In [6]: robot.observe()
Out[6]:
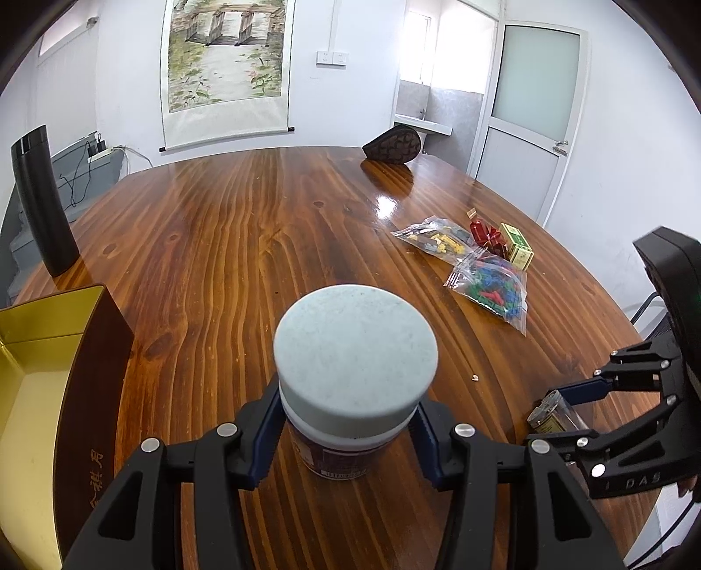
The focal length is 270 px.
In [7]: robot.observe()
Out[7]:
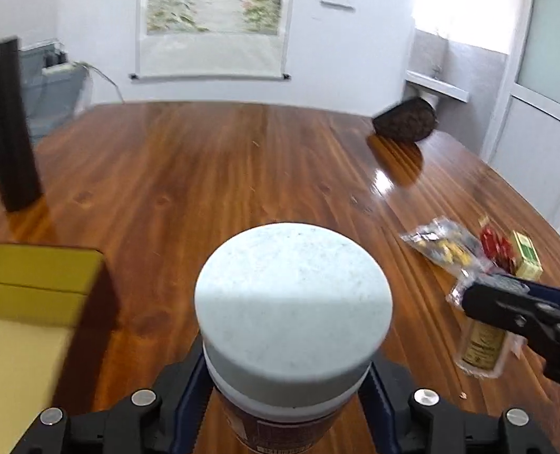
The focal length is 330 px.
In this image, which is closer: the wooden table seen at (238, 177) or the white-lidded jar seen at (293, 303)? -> white-lidded jar
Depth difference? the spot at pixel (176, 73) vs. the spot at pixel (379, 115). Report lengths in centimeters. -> 77.1
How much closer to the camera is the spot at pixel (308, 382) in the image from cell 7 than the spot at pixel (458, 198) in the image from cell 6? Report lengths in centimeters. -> 39.0
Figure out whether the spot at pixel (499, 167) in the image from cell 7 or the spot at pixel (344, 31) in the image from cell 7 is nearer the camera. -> spot at pixel (344, 31) in the image from cell 7
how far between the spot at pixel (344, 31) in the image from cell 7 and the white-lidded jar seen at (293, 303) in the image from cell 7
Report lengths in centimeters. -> 170.1
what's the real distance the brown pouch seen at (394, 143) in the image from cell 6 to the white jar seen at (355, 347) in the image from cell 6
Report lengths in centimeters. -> 59.7
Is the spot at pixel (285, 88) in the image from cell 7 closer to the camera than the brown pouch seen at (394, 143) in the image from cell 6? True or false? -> false
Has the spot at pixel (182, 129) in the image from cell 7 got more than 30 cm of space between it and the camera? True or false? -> true
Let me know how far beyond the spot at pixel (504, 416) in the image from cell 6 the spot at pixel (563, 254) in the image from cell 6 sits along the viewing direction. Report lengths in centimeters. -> 21.4
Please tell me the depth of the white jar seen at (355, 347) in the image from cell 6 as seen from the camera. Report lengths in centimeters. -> 8.0
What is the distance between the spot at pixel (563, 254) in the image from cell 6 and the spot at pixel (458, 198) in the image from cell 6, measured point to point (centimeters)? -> 23.2
